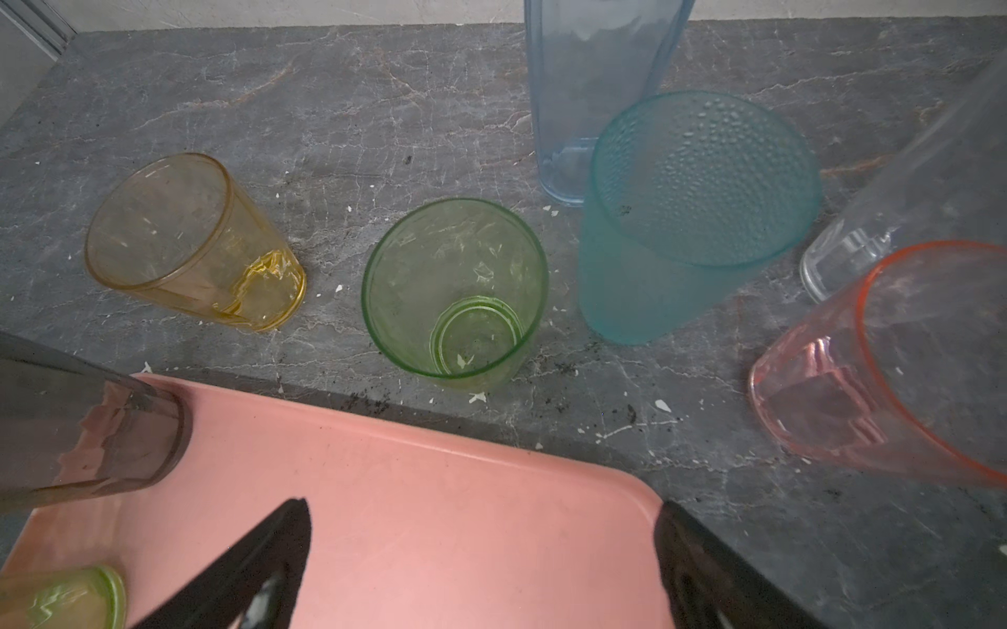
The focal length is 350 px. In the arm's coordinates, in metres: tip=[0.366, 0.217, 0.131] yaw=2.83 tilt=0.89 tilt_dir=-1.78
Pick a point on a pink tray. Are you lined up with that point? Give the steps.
Pink tray: pixel (467, 533)
Spot straight below the gripper: (503, 497)
Gap right in the picture ≈ -0.021 m
Gap up in the picture ≈ -0.017 m
Picture right, in the arm's axes = (cos(yaw), sin(yaw)) = (cos(2.83), sin(2.83)) = (-0.952, 0.307)
Picture up, in the arm's axes = (-sin(yaw), cos(yaw)) = (-0.307, -0.952)
Move = gap right × picture right + gap up × picture up = -0.021 × (-0.952, 0.307) + (-0.017) × (-0.307, -0.952) = (0.025, 0.010) m
Target = tip + move = (0.366, 0.217) + (0.025, 0.010) = (0.391, 0.227) m
Distance to move = √(0.025² + 0.010²) = 0.027 m
Lined up (within 0.02 m)? 0.027 ≥ 0.02, so no
